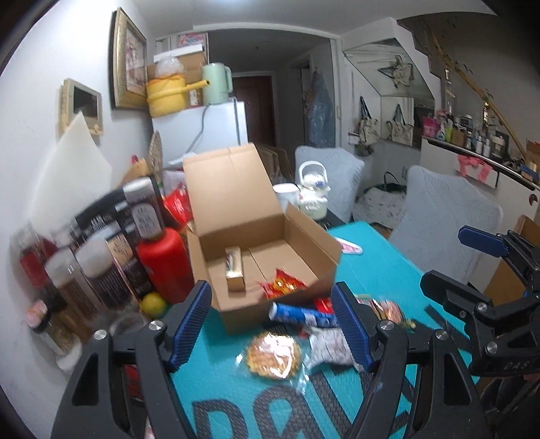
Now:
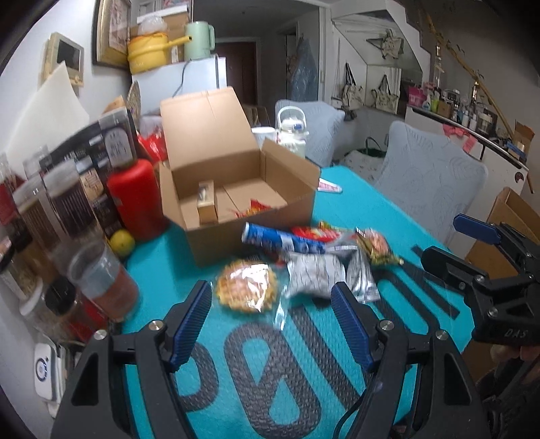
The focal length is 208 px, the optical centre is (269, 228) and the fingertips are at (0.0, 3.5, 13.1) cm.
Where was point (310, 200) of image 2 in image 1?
[332, 273]
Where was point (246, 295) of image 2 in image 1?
[273, 365]
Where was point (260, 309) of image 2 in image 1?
[285, 377]
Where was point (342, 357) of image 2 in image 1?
[352, 414]
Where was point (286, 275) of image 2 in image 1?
[307, 345]
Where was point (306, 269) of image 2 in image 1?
[326, 345]
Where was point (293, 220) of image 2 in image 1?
[316, 293]
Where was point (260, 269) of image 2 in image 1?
[285, 344]
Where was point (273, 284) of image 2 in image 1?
[297, 355]
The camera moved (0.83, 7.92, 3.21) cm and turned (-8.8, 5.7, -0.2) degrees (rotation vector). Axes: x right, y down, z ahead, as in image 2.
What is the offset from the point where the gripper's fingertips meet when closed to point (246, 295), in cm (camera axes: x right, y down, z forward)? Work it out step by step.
In image 1: (273, 365)
Lens distortion: too large to triangulate
Estimated depth ≈ 27.0 cm
Right of the camera ≈ -3.1 cm
Down from the camera ≈ 9.0 cm
From the fingertips = (right, down, depth) - fingertips = (-3.1, 9.0, 27.0) - (0.0, 3.5, 13.1) = (-3.1, 5.5, 13.9) cm
Would the fingertips close on that exact spot? no
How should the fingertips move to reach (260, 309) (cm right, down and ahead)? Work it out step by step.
In image 1: (285, 377)
Lens distortion: too large to triangulate
Estimated depth ≈ 25.9 cm
Right of the camera ≈ -1.2 cm
Down from the camera ≈ 10.7 cm
From the fingertips = (right, down, depth) - fingertips = (-1.2, 10.7, 25.9) - (0.0, 3.5, 13.1) = (-1.2, 7.2, 12.8) cm
Would the fingertips close on that exact spot? no
